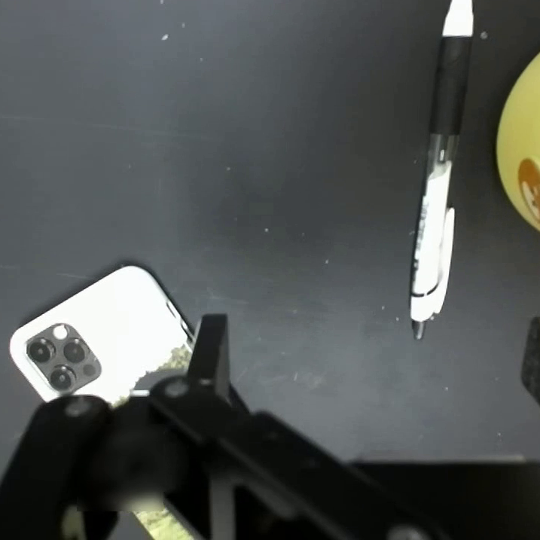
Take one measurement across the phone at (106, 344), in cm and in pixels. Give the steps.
Physical size ≈ 7.6 cm
Endpoints: (34, 387), (173, 305)
Apparent size = √((173 - 34)² + (387 - 305)²) = 161 px
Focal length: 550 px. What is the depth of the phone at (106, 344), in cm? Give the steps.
Depth = focal length · physical size / apparent size = 550 · 7.6 / 161 = 26.0 cm
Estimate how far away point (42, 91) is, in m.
0.221
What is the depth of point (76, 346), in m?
0.244
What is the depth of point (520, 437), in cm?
25.9
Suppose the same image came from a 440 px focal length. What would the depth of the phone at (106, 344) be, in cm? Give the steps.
Depth = focal length · physical size / apparent size = 440 · 7.6 / 161 = 20.8 cm
